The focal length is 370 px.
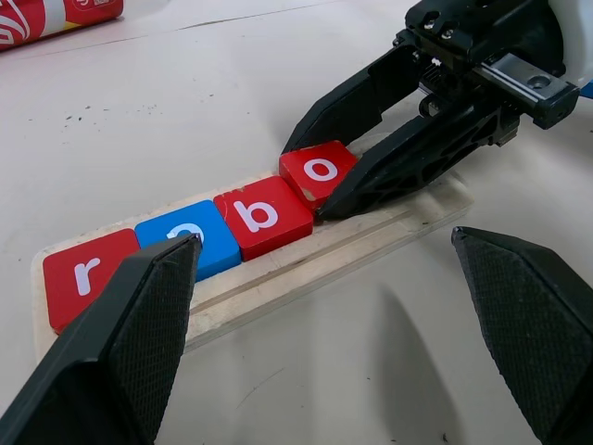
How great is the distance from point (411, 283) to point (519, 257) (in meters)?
0.061

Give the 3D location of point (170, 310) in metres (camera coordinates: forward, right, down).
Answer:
(0.081, -0.028, 0.019)

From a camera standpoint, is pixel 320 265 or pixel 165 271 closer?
pixel 165 271

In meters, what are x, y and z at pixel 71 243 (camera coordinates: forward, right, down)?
(0.139, -0.086, 0.008)

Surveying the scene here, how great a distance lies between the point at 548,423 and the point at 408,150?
91 millimetres

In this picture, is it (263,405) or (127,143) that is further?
(127,143)

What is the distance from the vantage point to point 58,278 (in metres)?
0.119

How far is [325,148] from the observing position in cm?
16.3

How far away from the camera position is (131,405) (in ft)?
0.203

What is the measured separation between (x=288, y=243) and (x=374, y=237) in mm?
34

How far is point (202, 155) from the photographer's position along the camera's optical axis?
184 millimetres

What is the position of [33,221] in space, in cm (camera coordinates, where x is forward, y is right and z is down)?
(15.1, -10.9, -0.1)

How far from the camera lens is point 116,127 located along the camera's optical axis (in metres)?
0.200

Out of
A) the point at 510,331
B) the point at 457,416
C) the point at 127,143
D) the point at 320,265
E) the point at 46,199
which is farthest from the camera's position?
the point at 127,143

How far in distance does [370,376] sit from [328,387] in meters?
0.013

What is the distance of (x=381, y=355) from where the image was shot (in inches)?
4.52

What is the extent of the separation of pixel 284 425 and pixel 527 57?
0.146m

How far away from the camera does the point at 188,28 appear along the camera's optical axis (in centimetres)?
29.7

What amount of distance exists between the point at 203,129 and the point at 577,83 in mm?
169

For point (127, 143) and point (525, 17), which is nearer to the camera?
point (525, 17)

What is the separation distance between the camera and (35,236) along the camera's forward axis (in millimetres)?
144

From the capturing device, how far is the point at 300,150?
0.528 ft

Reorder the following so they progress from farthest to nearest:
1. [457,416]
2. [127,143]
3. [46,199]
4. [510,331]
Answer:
[127,143] > [46,199] > [457,416] > [510,331]
